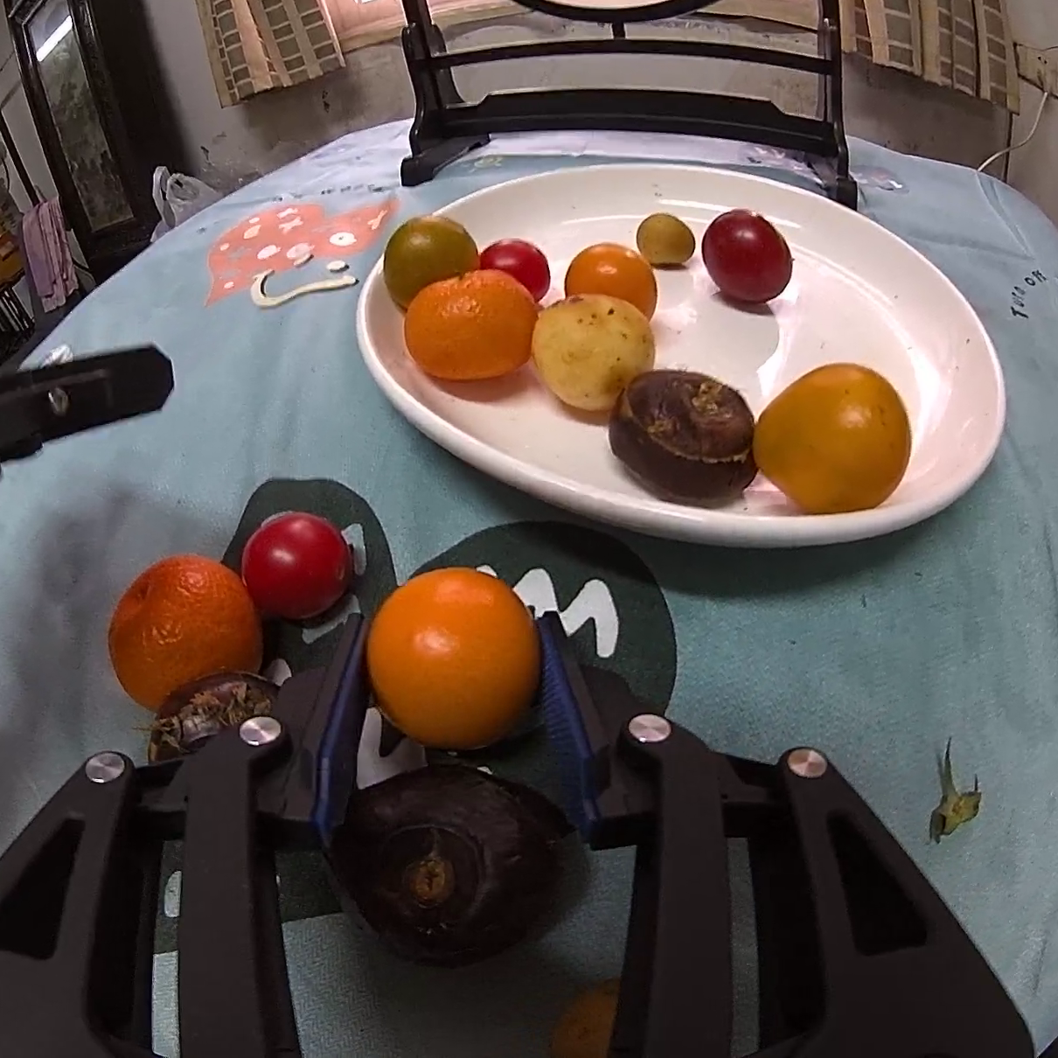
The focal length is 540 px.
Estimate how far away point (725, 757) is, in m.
0.07
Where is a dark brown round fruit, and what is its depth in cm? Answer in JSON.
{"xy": [679, 428], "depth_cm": 12.5}
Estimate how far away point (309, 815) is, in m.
0.06
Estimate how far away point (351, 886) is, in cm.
8.2
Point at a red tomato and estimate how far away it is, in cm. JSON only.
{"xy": [295, 567], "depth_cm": 13.5}
